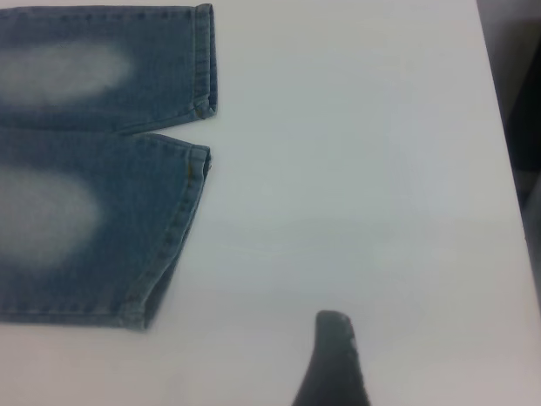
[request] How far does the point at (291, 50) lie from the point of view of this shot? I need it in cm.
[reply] approximately 53.7 centimeters
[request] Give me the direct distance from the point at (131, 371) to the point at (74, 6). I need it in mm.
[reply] approximately 396 millimeters
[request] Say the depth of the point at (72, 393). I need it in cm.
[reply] approximately 37.9 centimeters
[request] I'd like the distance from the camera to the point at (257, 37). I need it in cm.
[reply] approximately 54.6 centimeters
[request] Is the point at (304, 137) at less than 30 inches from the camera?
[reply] yes
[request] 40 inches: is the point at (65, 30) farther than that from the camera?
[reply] no
